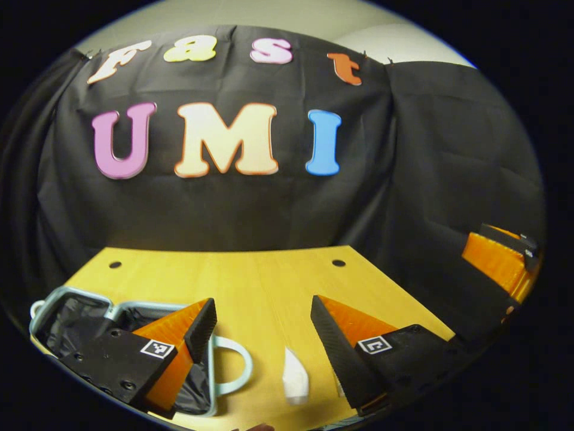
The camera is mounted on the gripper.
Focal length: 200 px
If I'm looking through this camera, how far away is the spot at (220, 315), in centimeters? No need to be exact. Close to 38 centimeters.
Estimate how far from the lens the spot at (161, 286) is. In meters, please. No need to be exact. Around 0.43 meters.
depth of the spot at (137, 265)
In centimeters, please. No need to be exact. The depth is 50 centimeters.
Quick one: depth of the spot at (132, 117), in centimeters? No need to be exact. About 42 centimeters from the camera.
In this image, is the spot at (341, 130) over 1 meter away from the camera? No.
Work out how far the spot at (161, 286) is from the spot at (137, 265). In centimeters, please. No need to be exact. I get 17 centimeters.
